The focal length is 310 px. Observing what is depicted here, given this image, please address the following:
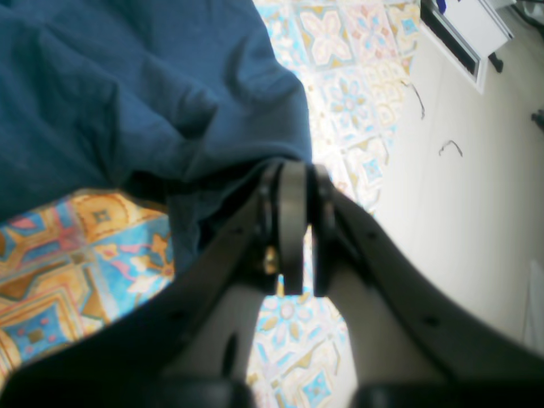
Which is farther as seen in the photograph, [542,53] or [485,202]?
[542,53]

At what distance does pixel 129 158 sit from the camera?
202 mm

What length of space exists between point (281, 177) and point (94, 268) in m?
0.204

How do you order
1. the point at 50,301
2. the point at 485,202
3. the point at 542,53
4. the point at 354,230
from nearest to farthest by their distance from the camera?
1. the point at 354,230
2. the point at 50,301
3. the point at 485,202
4. the point at 542,53

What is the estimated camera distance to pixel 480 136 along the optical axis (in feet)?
1.805

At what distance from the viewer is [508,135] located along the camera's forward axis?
60.9 cm

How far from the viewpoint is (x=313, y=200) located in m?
0.103

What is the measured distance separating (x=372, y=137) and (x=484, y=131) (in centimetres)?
31.7

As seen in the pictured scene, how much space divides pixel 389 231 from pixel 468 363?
14.88 inches

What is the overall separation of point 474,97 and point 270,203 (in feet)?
2.070

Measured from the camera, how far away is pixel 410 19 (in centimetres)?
48.4

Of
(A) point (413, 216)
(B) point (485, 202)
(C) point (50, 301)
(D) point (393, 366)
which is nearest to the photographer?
(D) point (393, 366)

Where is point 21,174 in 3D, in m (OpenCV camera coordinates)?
(-0.163, -0.019, 0.219)

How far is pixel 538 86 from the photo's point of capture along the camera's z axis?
72.9 cm

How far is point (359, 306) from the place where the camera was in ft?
0.246

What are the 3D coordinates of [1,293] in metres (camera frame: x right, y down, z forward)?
(-0.179, 0.060, 0.222)

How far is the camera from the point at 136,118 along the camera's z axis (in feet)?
0.669

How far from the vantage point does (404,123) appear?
0.444 meters

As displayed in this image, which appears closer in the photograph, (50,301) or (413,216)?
(50,301)

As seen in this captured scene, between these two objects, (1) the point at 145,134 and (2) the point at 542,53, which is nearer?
(1) the point at 145,134

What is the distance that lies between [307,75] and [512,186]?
51.4 centimetres

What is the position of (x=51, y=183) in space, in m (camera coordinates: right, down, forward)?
(-0.149, -0.014, 0.226)

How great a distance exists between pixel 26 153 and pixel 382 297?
0.244m
